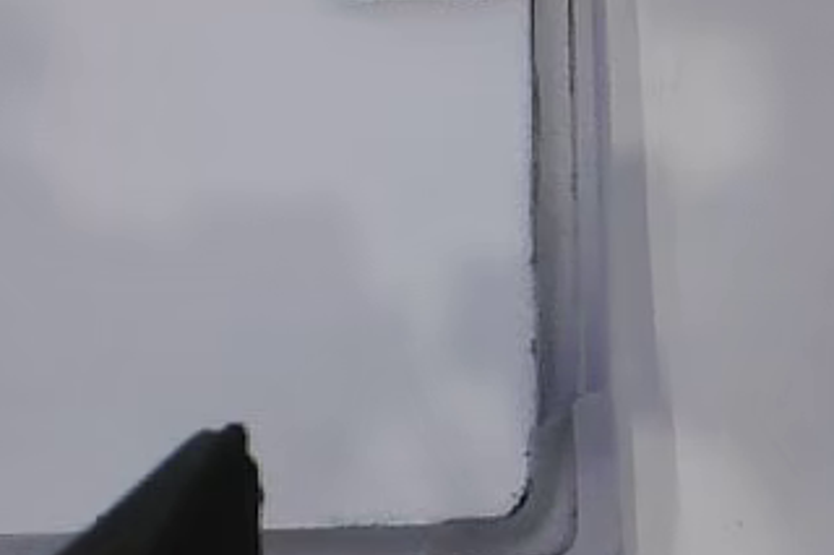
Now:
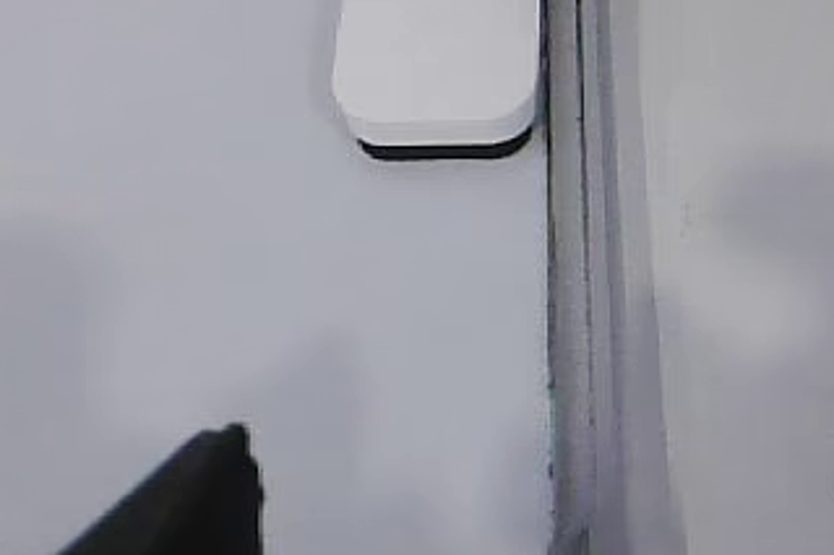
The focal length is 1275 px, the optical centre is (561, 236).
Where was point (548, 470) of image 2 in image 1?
[530, 348]
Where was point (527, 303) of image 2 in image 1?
[508, 163]
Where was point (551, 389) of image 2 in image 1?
[533, 262]
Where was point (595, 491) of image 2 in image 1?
[580, 371]
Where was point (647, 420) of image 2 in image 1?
[635, 292]
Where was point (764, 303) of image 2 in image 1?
[762, 165]
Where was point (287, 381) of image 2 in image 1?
[250, 245]
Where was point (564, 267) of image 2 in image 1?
[548, 123]
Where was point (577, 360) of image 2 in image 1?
[561, 228]
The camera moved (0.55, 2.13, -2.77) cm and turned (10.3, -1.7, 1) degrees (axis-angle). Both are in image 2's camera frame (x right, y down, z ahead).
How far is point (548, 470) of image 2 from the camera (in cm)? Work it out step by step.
In image 1: (530, 348)
Lens distortion: small
Without the rotation = (530, 348) rotated by (-10.3, 1.7, -1) degrees = (572, 585)
Parallax in y = 585 − 470 = 115 px
Pixels from centre = 585 − 236 = 349 px
Depth = (focal length × move down − pixels from centre × move ahead) / parallax = (1275 × 2.13 − 349 × (-2.77)) / 115 = (2715.75 − (-966.73)) / 115 = 3682.48 / 115 = 32.0 cm
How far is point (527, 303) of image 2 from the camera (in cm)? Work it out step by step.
In image 1: (508, 163)
Lens distortion: small
Without the rotation = (508, 163) rotated by (-10.3, 1.7, -1) degrees = (546, 394)
Parallax in y = 394 − 303 = 91 px
Pixels from centre = 394 − 236 = 158 px
Depth = (focal length × move down − pixels from centre × move ahead) / parallax = (1275 × 2.13 − 158 × (-2.77)) / 91 = (2715.75 − (-437.66)) / 91 = 3153.41 / 91 = 34.7 cm
